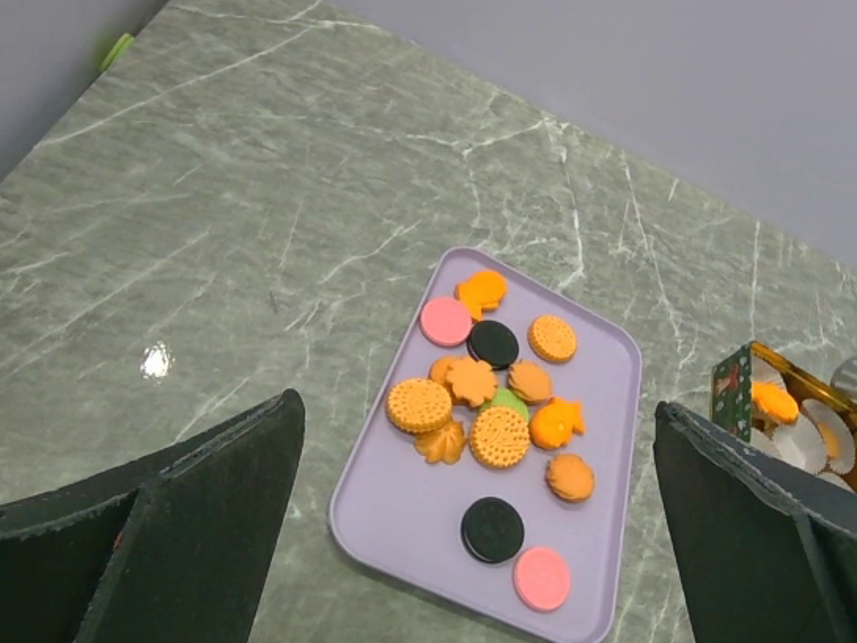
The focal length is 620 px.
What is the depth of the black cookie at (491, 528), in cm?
41.7
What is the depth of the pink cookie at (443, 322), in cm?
53.3
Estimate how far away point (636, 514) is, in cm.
52.0
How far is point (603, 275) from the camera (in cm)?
67.0
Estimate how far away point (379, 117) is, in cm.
64.3
